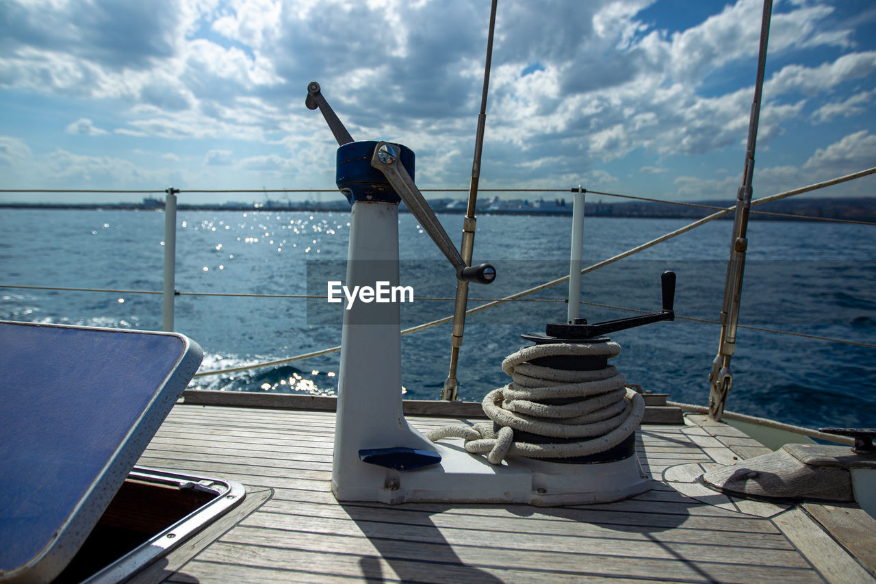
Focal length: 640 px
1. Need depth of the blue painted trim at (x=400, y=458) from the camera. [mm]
1337 millimetres
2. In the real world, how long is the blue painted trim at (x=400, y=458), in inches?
6.6 inches
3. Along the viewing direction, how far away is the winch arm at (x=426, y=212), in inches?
51.6 inches
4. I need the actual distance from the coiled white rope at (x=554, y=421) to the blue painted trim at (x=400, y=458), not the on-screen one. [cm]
34.1 centimetres
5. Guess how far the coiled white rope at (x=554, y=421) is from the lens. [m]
1.390 metres
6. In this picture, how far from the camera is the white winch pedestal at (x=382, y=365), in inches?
54.0 inches
